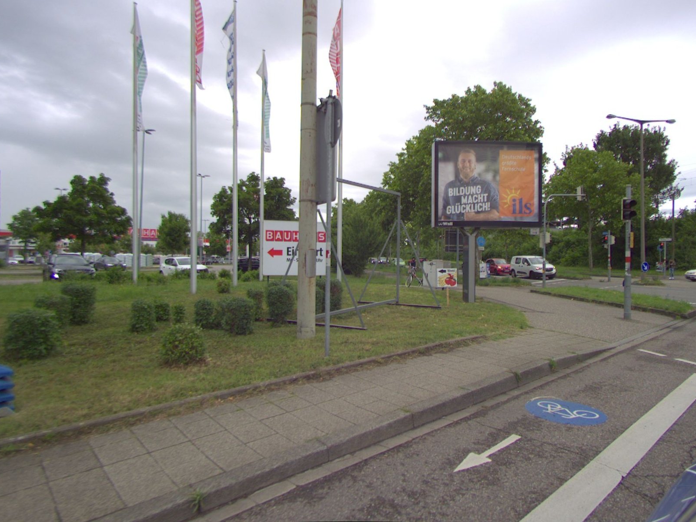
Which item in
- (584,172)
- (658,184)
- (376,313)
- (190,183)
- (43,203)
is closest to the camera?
(376,313)

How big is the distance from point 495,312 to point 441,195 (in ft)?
16.5

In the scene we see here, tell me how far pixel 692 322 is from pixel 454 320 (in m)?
6.63

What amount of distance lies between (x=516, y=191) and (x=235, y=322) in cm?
1085

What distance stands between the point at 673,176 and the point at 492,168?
50616mm

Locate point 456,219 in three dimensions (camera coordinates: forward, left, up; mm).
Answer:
(14386, -3647, 1343)

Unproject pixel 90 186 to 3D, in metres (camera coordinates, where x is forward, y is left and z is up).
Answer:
(34.15, 20.23, 5.66)

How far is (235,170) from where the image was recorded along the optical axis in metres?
18.3

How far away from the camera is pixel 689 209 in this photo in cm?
5340

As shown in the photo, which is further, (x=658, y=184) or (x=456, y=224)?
(x=658, y=184)

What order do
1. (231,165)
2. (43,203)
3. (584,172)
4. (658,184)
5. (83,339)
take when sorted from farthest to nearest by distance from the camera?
(658,184), (584,172), (43,203), (231,165), (83,339)

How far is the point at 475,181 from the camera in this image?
1453 centimetres

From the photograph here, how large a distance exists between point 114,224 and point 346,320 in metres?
32.1

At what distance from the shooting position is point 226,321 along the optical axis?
7.75 meters

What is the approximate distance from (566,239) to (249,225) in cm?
5816

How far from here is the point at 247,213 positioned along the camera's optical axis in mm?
29212

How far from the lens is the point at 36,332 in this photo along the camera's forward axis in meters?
6.16

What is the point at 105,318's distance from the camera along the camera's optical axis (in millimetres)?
9219

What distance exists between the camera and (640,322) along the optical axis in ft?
34.6

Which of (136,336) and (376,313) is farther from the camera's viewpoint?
(376,313)

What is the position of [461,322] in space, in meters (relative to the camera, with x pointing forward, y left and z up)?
(8.51, -2.25, -1.17)

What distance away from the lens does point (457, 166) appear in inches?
570

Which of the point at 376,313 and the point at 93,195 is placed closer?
the point at 376,313
